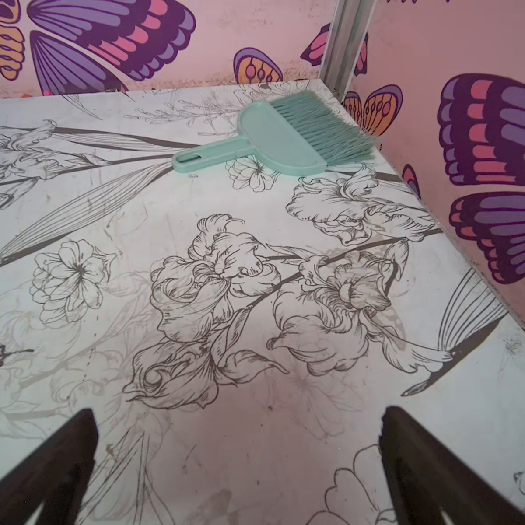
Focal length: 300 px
pre-approach fingertip alignment for the green hand brush: 53 millimetres right and 58 millimetres up.
forward distance from the fingertips along the tool axis to the green hand brush: 271 millimetres.
